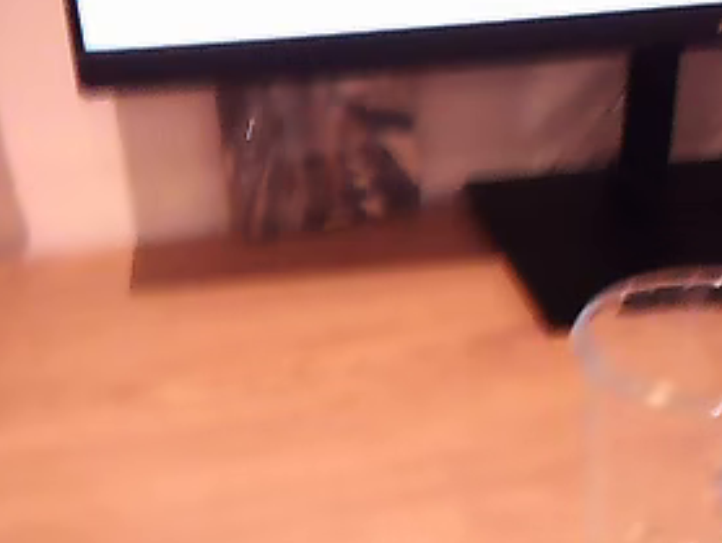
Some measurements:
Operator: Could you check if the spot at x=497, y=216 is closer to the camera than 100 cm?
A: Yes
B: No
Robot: A
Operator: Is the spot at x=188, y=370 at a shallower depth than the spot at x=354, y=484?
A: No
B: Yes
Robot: A
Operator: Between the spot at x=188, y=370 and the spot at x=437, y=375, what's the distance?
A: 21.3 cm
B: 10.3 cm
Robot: B
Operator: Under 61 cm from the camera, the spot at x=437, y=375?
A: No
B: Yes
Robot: B
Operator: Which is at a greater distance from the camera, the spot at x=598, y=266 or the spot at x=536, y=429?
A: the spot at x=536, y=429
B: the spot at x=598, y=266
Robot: B
